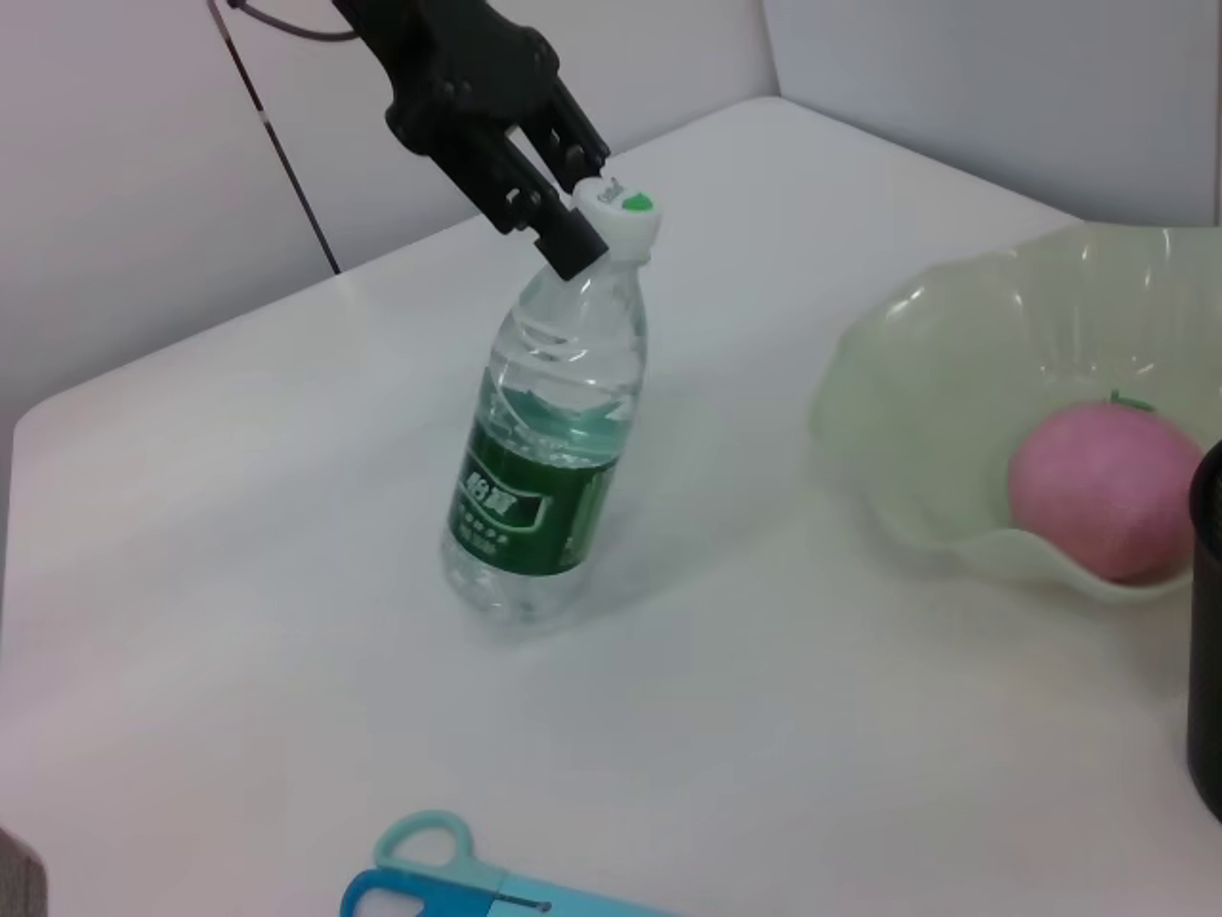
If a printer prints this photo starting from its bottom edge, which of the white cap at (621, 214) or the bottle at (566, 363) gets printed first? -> the bottle
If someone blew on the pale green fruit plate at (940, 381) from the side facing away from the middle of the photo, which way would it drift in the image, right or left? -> left
